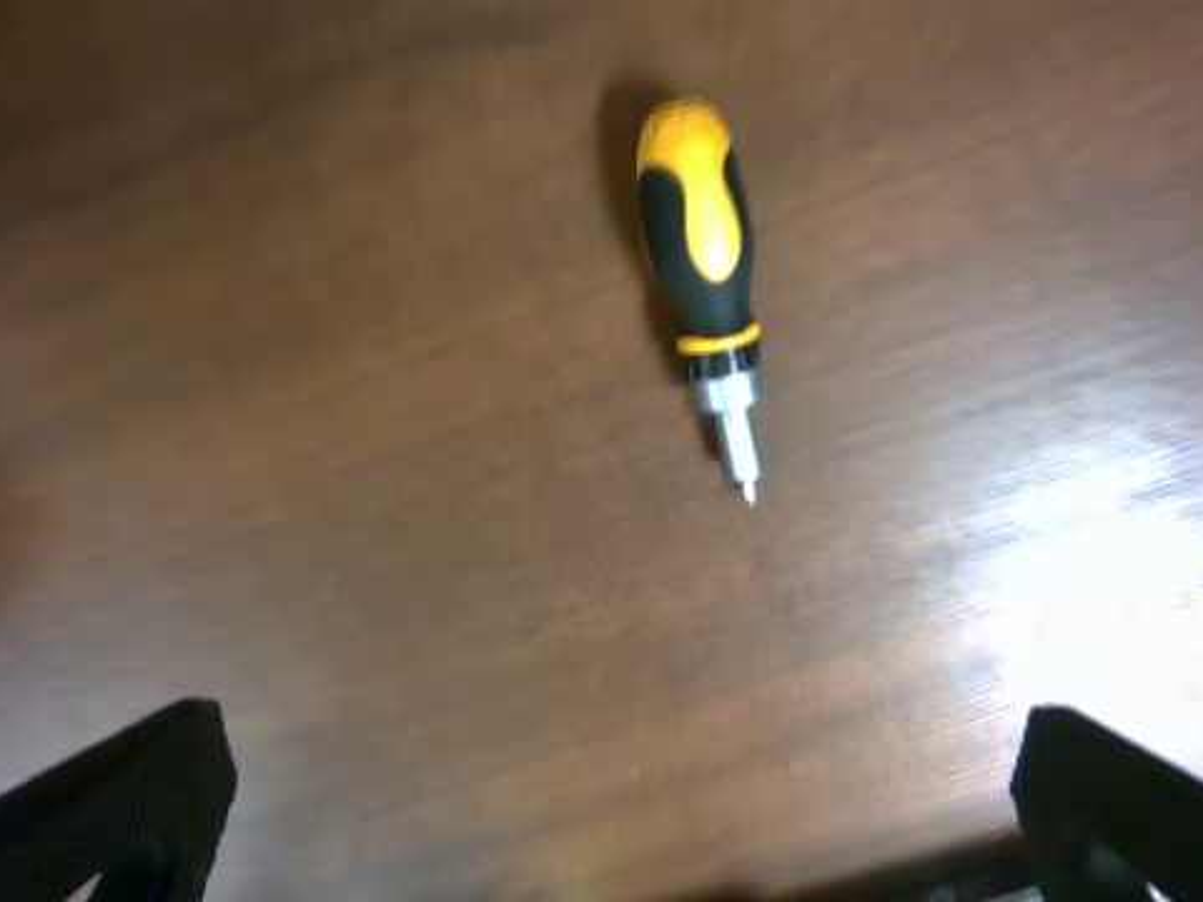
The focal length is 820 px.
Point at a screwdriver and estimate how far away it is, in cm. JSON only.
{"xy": [687, 171], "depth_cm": 21.1}
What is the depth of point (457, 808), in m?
0.31
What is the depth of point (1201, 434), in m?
0.25
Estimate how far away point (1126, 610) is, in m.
0.27
